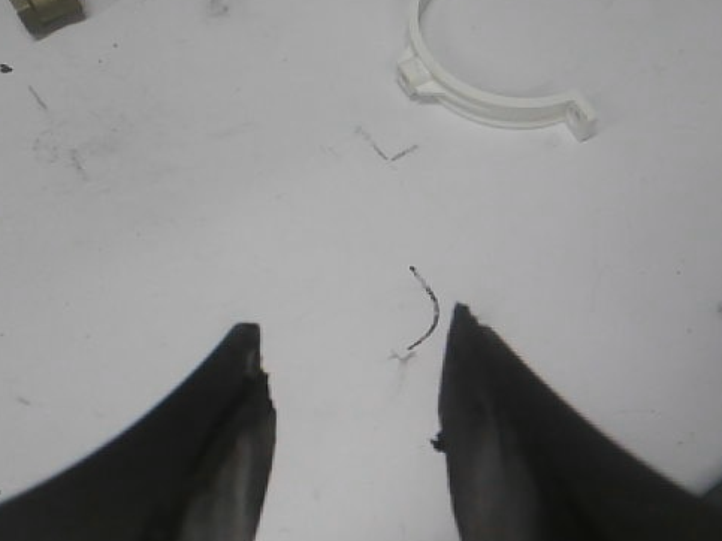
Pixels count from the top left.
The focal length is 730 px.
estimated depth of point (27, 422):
334 mm
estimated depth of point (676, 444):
326 mm
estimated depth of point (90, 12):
424 mm
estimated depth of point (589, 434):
88 mm
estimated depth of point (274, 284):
357 mm
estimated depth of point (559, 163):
380 mm
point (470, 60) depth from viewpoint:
406 mm
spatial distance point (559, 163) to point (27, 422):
283 mm
